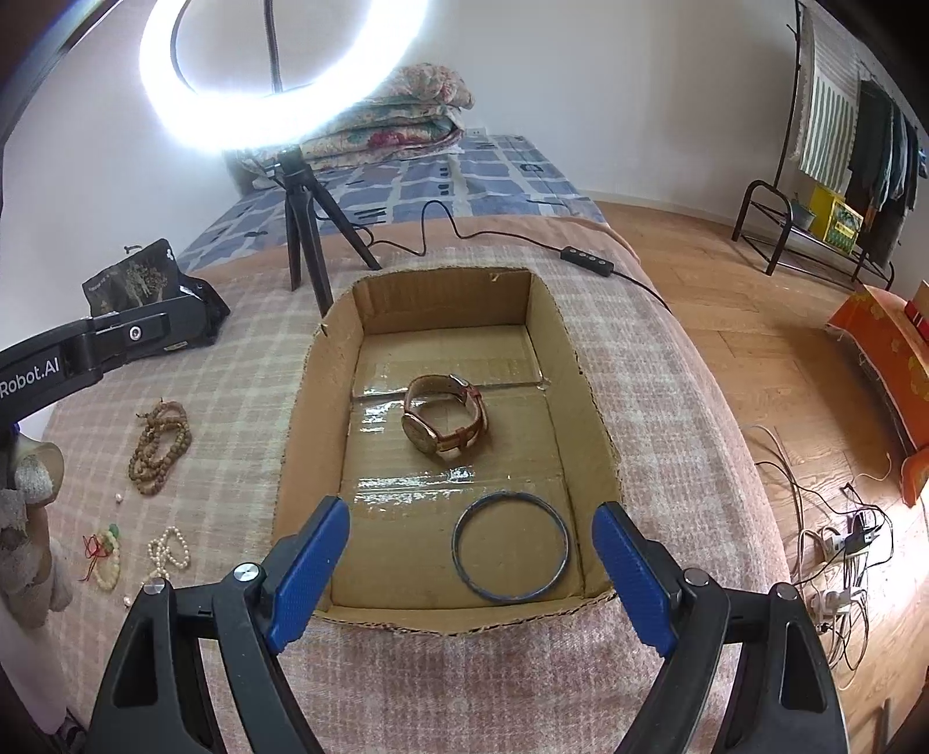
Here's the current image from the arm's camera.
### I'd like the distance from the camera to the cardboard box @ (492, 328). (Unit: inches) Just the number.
12.8

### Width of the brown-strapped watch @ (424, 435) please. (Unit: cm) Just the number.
5.7

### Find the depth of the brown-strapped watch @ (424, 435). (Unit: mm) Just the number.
234

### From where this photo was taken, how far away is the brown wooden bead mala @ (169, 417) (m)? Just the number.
0.272

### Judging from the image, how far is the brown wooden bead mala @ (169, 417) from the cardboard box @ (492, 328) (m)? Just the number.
0.343

